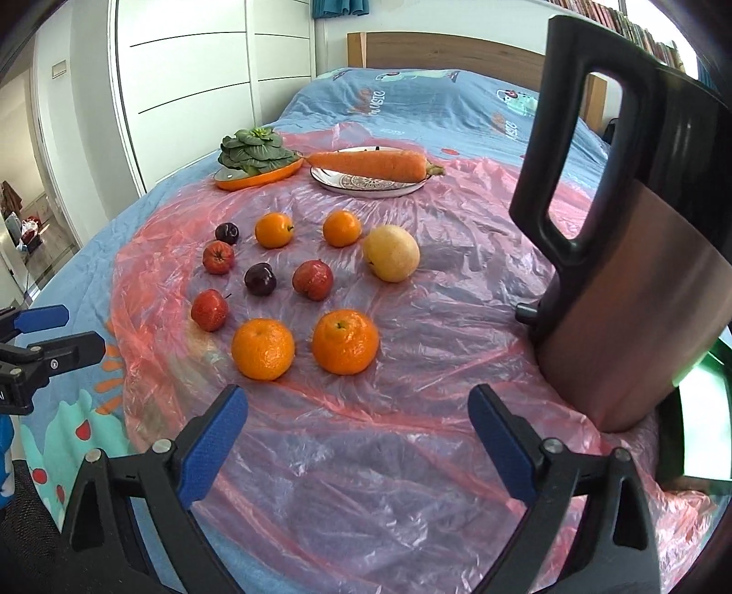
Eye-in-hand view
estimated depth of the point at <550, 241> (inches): 5.7
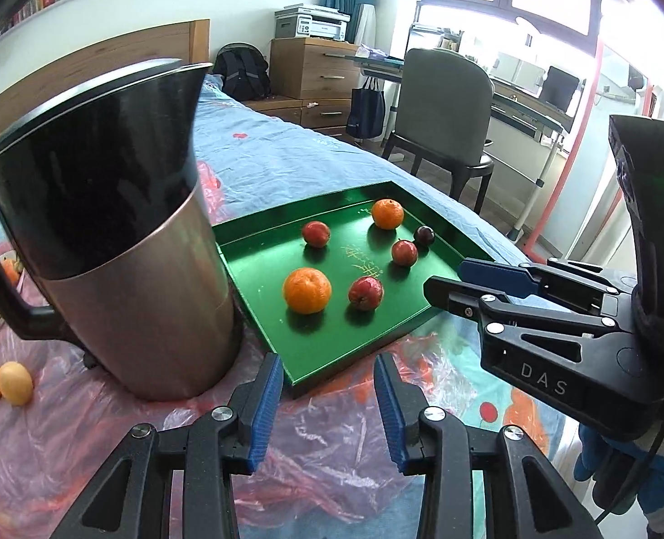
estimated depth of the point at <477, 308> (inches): 4.7
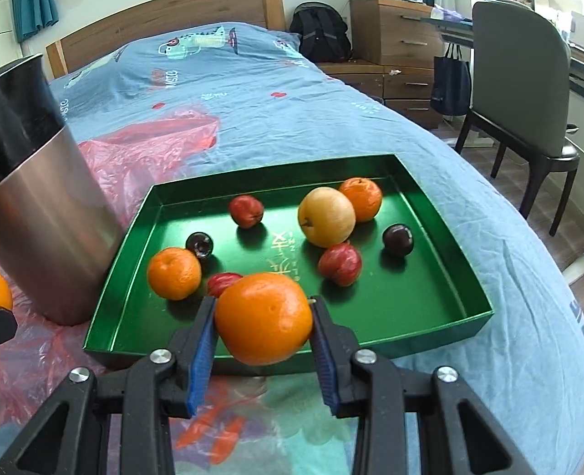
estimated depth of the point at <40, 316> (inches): 7.9
